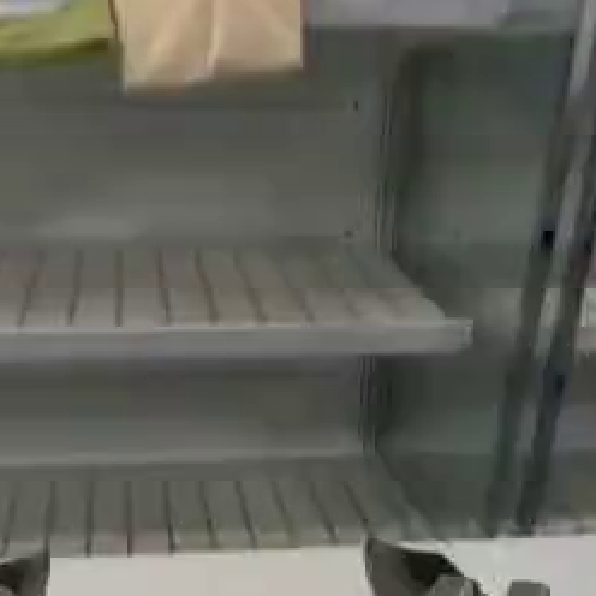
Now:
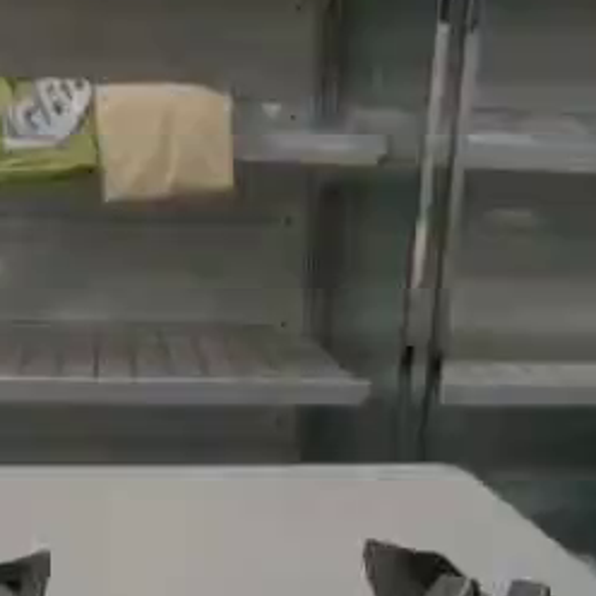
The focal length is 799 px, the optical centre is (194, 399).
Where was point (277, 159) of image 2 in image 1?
[354, 24]
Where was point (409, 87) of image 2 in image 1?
out of view
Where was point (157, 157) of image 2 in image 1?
[196, 24]
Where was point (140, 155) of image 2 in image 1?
[172, 21]
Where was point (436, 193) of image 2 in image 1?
[594, 71]
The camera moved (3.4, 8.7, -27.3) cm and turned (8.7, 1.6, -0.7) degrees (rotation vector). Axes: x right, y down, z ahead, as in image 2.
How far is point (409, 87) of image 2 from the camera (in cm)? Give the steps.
Same point in image 1: out of view, so can't triangulate
Depth by eye ~ 111.0 cm
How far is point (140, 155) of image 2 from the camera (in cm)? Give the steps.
Same point in image 1: (172, 21)
Lens distortion: small
Corrected for the turn = (172, 21) rotated by (-8.7, -1.6, 0.7) degrees = (155, 160)
Disparity in x = 155 - 140 = 15 px
Pixels from centre = 155 - 194 = -39 px
Depth = (focal length * move right - pixels from centre * move ahead) / disparity = (799 * 3.4 - (-39) * (-27.3)) / 15 = (2716.6 - 1064.7) / 15 = 1651.9 / 15 = 110.1 cm
